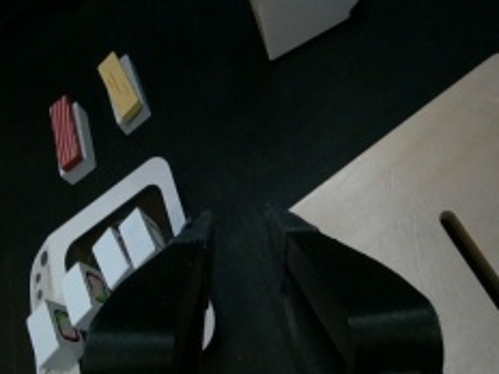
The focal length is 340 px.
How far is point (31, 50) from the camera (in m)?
0.567
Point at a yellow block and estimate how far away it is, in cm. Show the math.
Position in the image: (125, 99)
Endpoints: (107, 93), (128, 82)
Size in pixels = sqrt((128 - 107)^2 + (93 - 82)^2) = 24 px
Physical size ≈ 2.9 cm
Distance from the camera = focal length * physical size / size in pixels = 340 * 2.9 / 24 = 41.1 cm
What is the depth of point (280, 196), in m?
0.321
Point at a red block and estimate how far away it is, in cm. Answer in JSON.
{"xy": [67, 142], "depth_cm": 40.1}
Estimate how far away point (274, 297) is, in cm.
28.8
